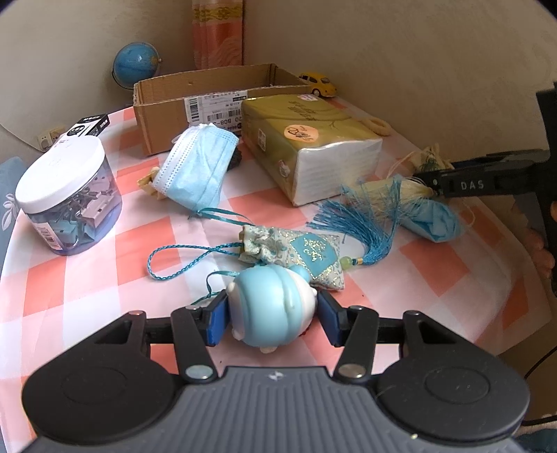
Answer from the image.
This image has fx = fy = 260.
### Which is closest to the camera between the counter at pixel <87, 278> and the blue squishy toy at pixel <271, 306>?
blue squishy toy

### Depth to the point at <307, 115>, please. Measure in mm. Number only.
234

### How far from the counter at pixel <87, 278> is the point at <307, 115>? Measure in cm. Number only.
24.8

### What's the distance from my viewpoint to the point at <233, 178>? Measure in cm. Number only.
25.8

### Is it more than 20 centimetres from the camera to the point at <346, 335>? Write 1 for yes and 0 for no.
0

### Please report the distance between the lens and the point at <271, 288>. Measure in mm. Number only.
120

